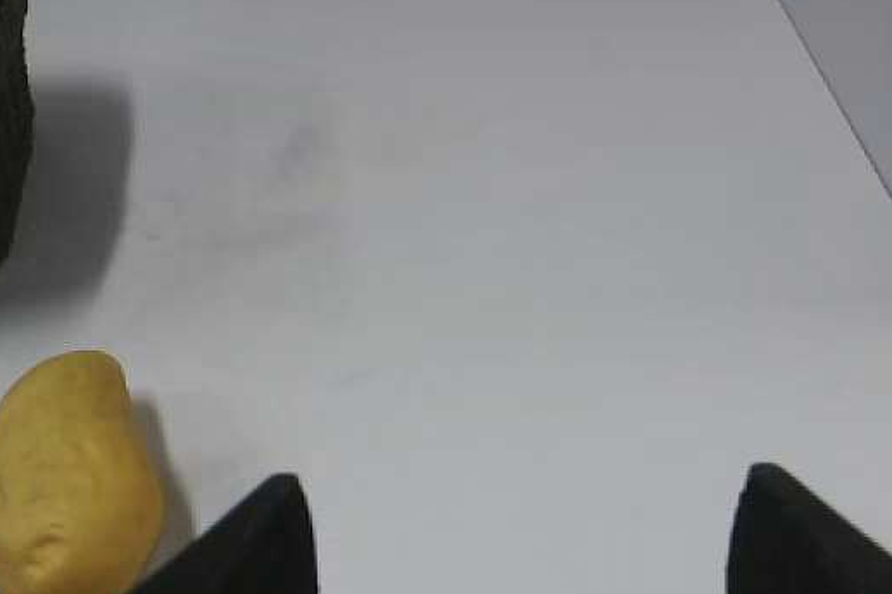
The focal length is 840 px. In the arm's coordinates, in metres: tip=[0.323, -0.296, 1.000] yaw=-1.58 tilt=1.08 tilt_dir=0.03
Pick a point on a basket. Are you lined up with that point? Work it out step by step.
Basket: pixel (6, 94)
Where the gripper would land, going straight down: below the picture
Gap right in the picture ≈ -0.247 m
Gap up in the picture ≈ 0.295 m
Picture right, in the arm's axes = (cos(yaw), sin(yaw)) = (cos(-1.58), sin(-1.58)) = (-0.009, -1.000)
Picture up, in the arm's axes = (-sin(yaw), cos(yaw)) = (1.000, -0.009)
Move = gap right × picture right + gap up × picture up = -0.247 × (-0.009, -1.000) + 0.295 × (1.000, -0.009) = (0.297, 0.244) m
Target = tip + move = (0.323, -0.296) + (0.297, 0.244) = (0.620, -0.052) m
Length of the move = √(0.297² + 0.244²) = 0.384 m
Lined up (within 0.02 m)? 0.384 ≥ 0.02, so no
